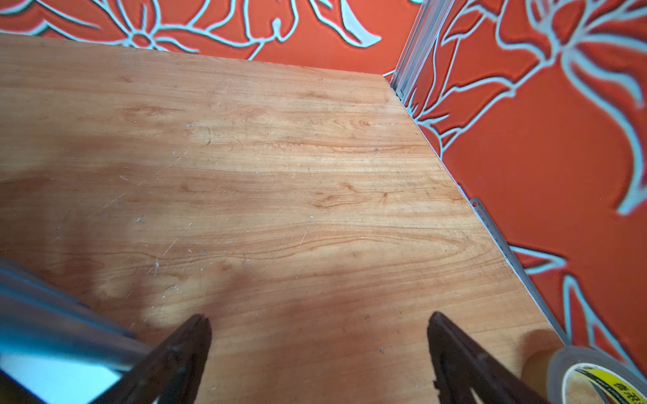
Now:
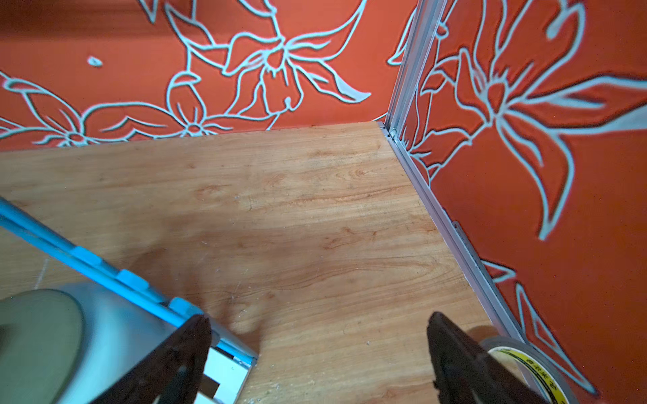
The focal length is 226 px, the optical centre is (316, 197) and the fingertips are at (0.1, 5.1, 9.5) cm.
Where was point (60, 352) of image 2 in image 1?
out of view
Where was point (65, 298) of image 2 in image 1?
out of view
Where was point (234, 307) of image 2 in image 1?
[156, 281]
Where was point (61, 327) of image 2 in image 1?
out of view
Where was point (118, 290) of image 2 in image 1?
out of view
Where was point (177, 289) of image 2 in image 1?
[53, 242]
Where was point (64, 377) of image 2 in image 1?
out of view
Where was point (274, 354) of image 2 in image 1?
[219, 367]
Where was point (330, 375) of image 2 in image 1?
out of view
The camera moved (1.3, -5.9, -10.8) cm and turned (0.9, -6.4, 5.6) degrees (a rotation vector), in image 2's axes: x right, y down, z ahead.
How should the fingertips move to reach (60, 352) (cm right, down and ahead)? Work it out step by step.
In image 1: out of view, so can't triangulate
Estimated depth ~ 15.9 cm
Right of the camera ~ -18.0 cm
Down from the camera ~ 10.3 cm
From the fingertips = (right, down, depth) - fingertips = (-18.0, 10.3, 15.9) - (0.1, 5.1, 9.5) = (-18.1, 5.2, 6.4) cm
Would the fingertips close on that exact spot? no
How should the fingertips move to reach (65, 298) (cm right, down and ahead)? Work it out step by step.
In image 1: out of view, so can't triangulate
Estimated depth ~ 17.4 cm
Right of the camera ~ -19.4 cm
Down from the camera ~ 7.3 cm
From the fingertips = (right, down, depth) - fingertips = (-19.4, 7.3, 17.4) - (0.1, 5.1, 9.5) = (-19.5, 2.2, 7.9) cm
Would the fingertips close on that exact spot? no
